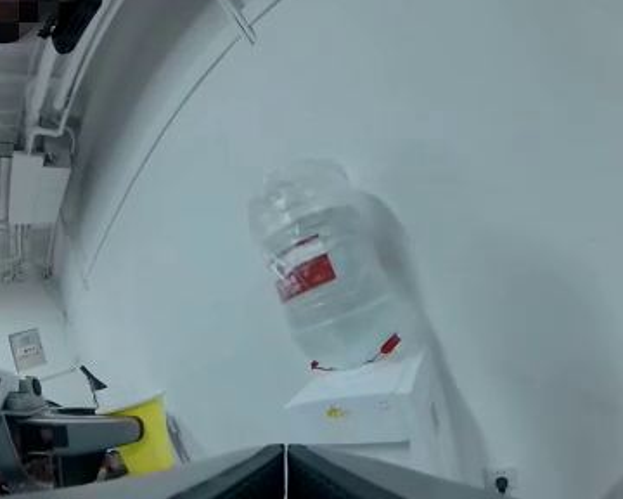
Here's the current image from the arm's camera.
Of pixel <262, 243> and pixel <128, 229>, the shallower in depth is pixel <262, 243>.
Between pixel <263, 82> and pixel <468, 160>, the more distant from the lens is pixel <263, 82>.
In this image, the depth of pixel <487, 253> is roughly 56 cm.
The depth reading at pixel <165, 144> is 116 cm.
